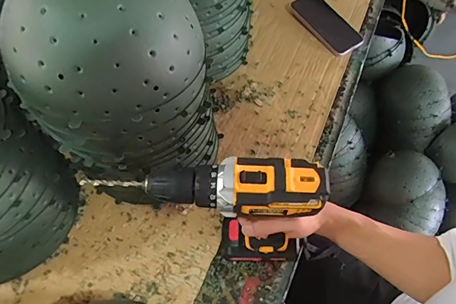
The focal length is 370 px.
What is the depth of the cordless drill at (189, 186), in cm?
44.8
